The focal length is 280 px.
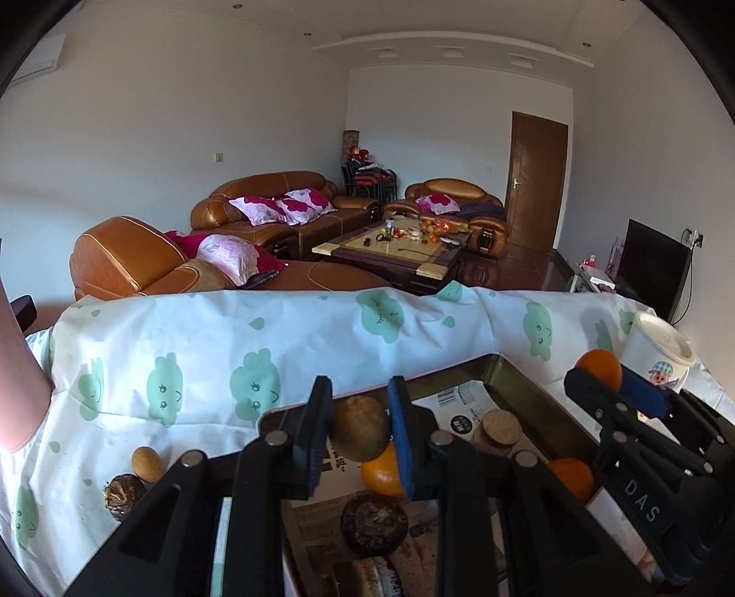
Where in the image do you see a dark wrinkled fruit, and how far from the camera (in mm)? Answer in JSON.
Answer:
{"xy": [375, 524], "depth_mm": 119}

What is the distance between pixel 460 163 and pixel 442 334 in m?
4.23

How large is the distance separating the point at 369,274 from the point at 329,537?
1359mm

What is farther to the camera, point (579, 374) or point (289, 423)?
point (579, 374)

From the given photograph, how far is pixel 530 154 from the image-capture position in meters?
3.05

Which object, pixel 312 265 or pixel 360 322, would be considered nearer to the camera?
pixel 360 322

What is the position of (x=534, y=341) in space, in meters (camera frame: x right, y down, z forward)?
(0.185, 0.029, 0.254)

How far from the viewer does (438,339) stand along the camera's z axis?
0.24 metres

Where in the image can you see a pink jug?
[19,391]

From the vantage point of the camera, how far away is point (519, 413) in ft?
0.66

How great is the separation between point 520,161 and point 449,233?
2.61m

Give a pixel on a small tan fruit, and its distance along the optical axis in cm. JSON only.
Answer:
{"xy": [147, 464], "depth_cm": 13.3}

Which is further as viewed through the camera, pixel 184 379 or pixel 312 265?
pixel 312 265

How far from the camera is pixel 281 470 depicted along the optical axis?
6.9 centimetres

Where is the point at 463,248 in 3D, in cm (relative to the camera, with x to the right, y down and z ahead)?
(76.5, -48.3, 192.3)

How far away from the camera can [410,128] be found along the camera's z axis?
3555mm

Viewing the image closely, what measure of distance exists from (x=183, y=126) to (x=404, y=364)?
2.73m

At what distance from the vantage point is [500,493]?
62 millimetres

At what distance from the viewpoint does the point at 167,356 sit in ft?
0.70

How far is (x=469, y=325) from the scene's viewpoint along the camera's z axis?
24.8cm

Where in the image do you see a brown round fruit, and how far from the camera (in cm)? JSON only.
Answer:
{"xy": [359, 428], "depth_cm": 9.9}
